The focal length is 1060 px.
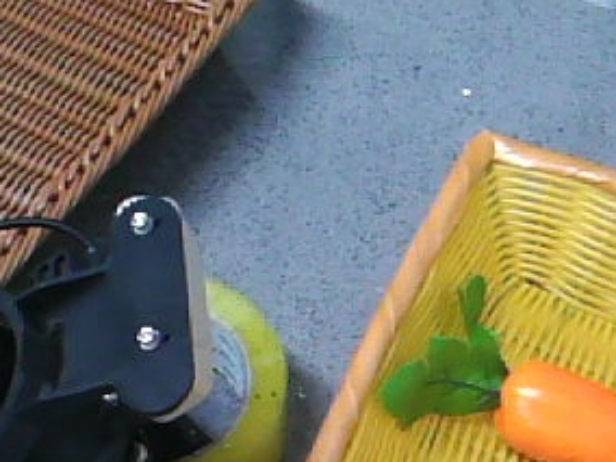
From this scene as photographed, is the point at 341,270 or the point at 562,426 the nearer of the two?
the point at 562,426

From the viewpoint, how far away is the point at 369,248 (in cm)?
54.5

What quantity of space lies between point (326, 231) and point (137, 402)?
0.883 feet

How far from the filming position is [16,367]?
309 millimetres

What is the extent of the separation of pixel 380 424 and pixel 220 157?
20.5 centimetres

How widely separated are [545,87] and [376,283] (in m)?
0.176

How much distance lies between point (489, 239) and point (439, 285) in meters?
0.051

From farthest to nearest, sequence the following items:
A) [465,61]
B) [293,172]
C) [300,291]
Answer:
[465,61] → [293,172] → [300,291]

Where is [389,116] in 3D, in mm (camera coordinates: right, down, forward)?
(46, -65, 605)

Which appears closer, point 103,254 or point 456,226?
point 103,254

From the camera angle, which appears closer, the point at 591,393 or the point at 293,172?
the point at 591,393

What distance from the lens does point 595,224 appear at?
500 millimetres

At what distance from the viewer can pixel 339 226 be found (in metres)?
0.554

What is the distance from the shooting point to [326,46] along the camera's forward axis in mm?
638

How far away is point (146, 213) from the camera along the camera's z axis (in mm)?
319

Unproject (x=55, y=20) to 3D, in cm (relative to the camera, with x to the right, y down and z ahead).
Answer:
(-14.8, -12.3, 62.1)

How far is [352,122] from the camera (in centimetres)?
60.1

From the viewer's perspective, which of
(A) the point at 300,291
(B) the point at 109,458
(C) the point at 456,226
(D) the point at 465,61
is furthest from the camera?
(D) the point at 465,61

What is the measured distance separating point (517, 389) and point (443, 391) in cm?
3.1

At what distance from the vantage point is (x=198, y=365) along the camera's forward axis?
295 millimetres

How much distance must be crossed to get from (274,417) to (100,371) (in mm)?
136

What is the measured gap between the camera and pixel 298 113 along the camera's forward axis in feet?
1.979

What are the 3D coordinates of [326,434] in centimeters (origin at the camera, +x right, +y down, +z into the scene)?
(0.7, 7.8, 40.4)
